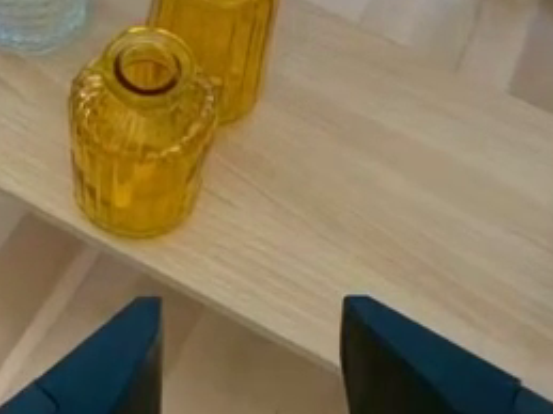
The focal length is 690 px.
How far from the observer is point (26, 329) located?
1.426 feet

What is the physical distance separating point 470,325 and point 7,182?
0.769ft

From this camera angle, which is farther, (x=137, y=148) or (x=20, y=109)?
(x=20, y=109)

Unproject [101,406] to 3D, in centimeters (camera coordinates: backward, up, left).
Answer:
(-6.6, -2.0, 1.7)

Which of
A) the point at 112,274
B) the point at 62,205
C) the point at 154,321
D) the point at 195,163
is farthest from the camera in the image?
the point at 112,274

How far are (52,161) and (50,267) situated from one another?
146 millimetres

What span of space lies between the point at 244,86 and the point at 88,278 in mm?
195

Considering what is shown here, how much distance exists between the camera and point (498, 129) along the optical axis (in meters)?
0.40

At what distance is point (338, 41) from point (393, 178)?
0.299ft

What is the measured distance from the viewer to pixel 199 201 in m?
0.34

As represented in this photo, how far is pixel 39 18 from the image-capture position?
0.34 metres

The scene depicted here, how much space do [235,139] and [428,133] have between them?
10.7cm

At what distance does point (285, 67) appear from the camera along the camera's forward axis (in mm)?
393

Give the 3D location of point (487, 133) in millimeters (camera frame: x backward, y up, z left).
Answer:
(-400, 41, -115)

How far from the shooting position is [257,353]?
46.5cm

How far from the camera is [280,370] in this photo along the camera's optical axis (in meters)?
0.46

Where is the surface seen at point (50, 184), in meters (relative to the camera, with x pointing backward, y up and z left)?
(-0.328, 0.011, 0.111)

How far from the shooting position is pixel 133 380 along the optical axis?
74 mm

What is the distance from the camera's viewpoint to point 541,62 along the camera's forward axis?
2.142 ft

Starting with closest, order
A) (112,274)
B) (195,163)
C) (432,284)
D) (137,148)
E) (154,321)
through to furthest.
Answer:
(154,321), (137,148), (195,163), (432,284), (112,274)

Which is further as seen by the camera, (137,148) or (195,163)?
(195,163)

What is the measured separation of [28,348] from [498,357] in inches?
10.94
